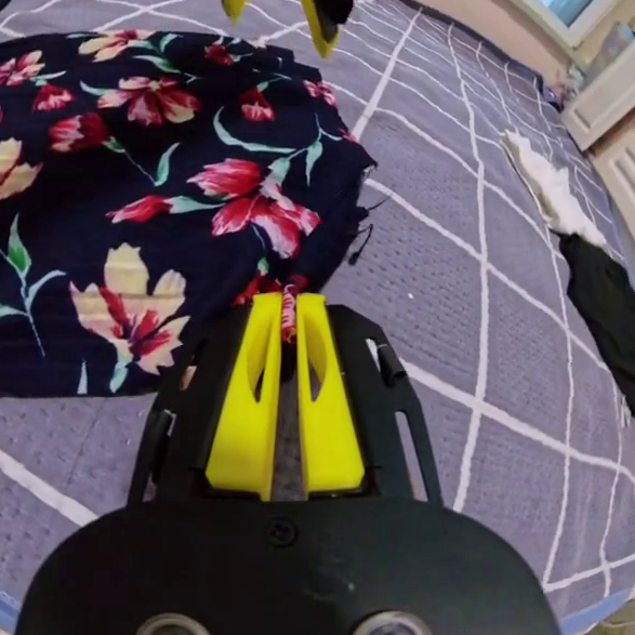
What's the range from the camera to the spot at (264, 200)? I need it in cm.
24.1 centimetres
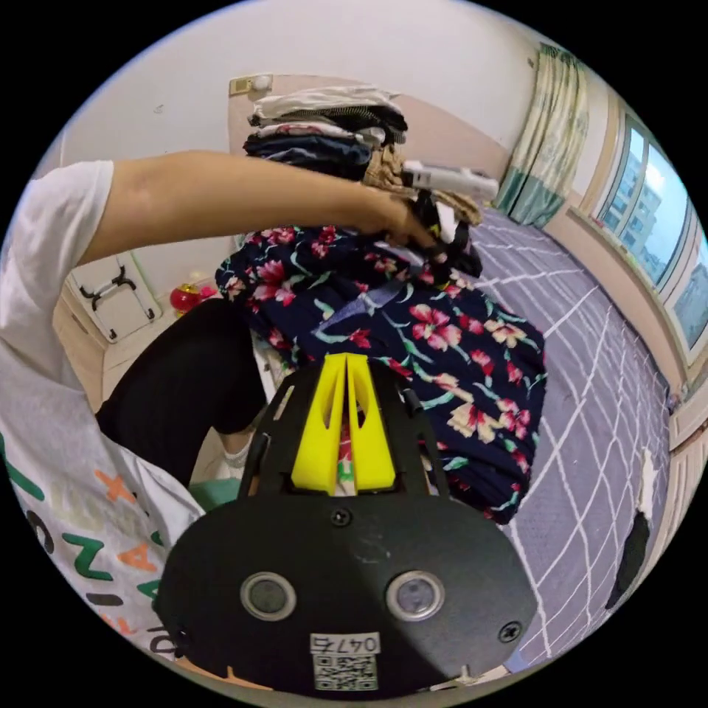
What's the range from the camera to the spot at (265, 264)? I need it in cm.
42.9 centimetres
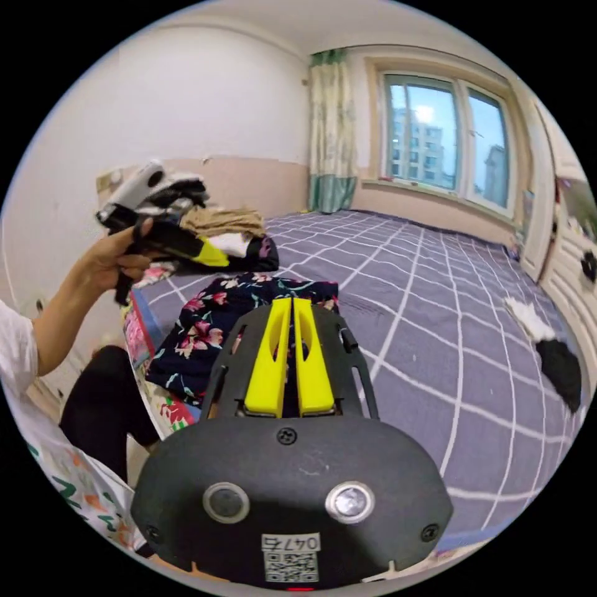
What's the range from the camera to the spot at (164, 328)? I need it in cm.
43.4 centimetres
